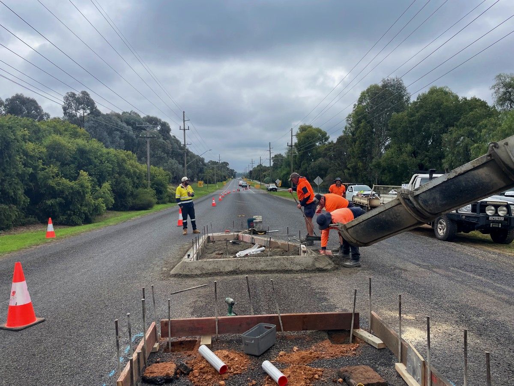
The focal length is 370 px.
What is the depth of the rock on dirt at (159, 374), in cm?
340.2
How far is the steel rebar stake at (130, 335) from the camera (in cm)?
317.6
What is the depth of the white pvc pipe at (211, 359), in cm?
347.9
